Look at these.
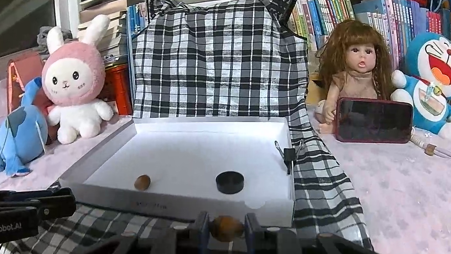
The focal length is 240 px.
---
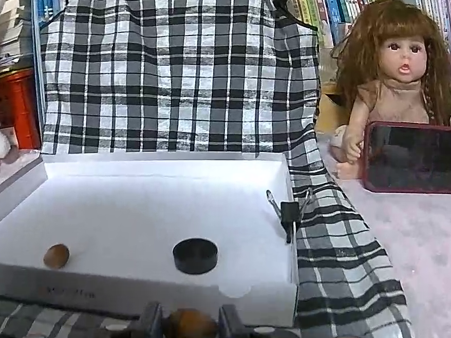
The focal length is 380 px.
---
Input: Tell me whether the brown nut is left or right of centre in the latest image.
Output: left
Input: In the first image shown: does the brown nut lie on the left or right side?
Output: left
